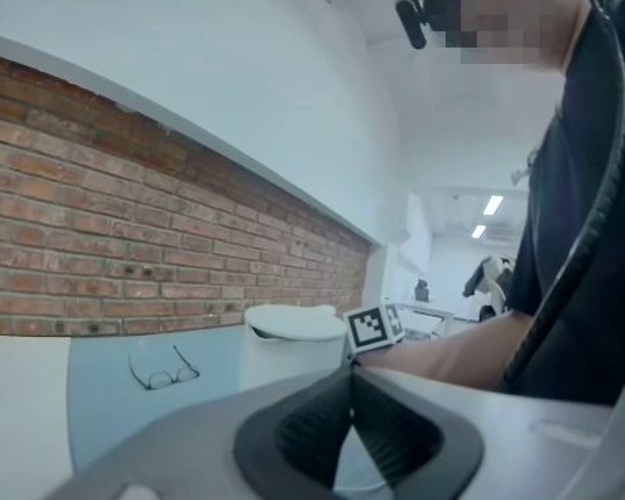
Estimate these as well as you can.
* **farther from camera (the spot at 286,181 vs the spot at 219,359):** The spot at 286,181
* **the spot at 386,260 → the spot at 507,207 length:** 359.7cm
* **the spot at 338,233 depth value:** 153.5cm
